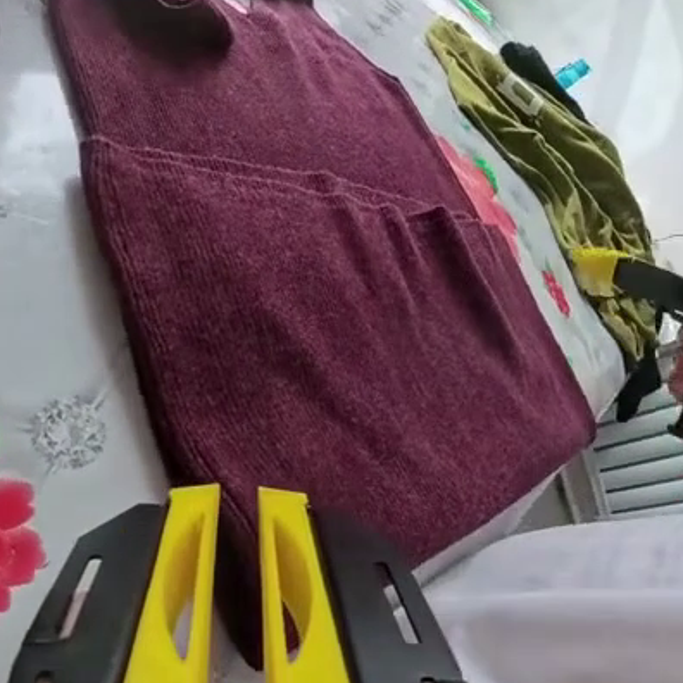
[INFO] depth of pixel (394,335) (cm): 35.1
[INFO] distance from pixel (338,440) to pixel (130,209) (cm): 17.0
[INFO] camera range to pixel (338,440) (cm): 26.6
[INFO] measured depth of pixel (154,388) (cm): 21.8
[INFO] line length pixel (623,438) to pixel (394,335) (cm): 211.9
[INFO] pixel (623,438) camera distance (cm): 201.9
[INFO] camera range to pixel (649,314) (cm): 93.8
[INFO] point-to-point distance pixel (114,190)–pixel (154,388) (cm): 11.5
